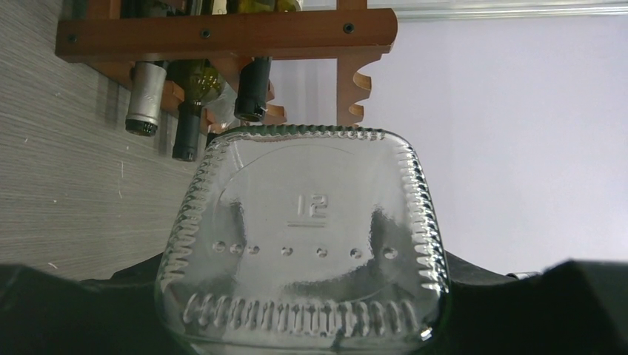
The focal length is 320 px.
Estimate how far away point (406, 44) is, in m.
0.769
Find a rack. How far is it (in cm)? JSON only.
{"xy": [347, 33], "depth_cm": 23.8}
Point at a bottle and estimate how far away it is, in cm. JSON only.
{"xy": [304, 268], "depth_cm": 6.2}
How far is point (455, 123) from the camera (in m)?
0.736
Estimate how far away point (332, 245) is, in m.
0.065
